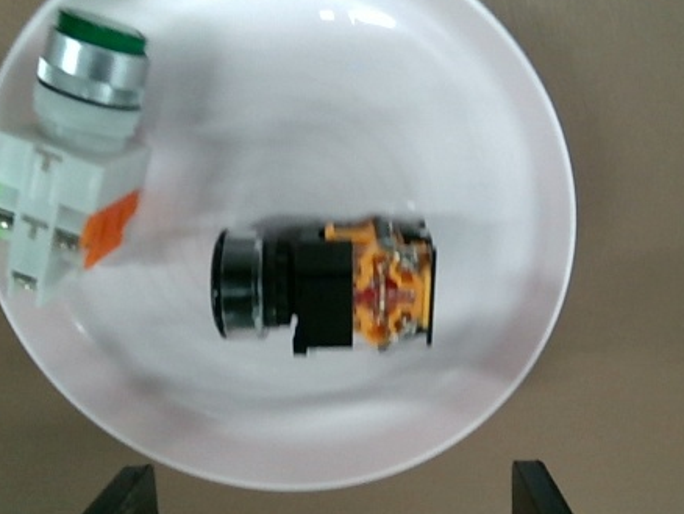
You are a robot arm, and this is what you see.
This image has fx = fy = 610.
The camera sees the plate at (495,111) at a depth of 18.0 cm.
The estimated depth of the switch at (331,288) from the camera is 18.0 cm.
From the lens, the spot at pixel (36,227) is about 17.0 cm away.
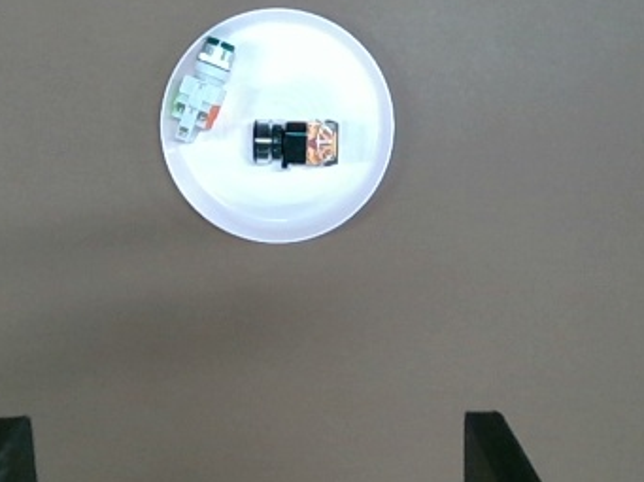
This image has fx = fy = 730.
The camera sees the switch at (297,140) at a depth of 55.6 cm.
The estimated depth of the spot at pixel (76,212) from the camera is 59.7 cm.
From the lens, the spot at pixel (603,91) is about 57.6 cm away.
